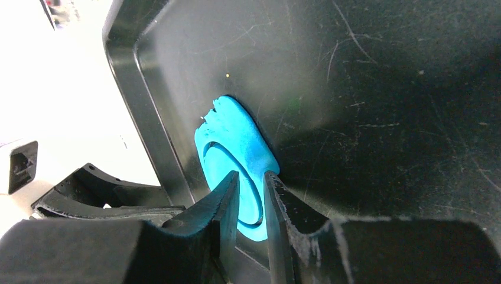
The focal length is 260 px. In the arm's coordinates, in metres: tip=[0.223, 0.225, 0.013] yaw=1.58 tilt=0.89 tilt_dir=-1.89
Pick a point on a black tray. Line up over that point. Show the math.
Black tray: pixel (362, 81)
Spot straight below the gripper: (258, 172)
Error right in the image ~ 0.048 m
Error up in the image ~ 0.070 m
Image right, in the arm's axes = (cos(yaw), sin(yaw)) = (cos(1.58), sin(1.58)) = (-0.009, 1.000)
Image up, in the arm's axes = (-sin(yaw), cos(yaw)) = (-1.000, -0.009)
Move = error right * image right + error up * image up = 0.048 * (-0.009, 1.000) + 0.070 * (-1.000, -0.009) = (-0.070, 0.047) m
New position = tip + move = (0.223, 0.225) + (-0.070, 0.047) = (0.153, 0.272) m
Distance to move = sqrt((-0.070)**2 + 0.047**2) = 0.084 m
Lined up to begin with (within 0.02 m)? 0.084 >= 0.02, so no
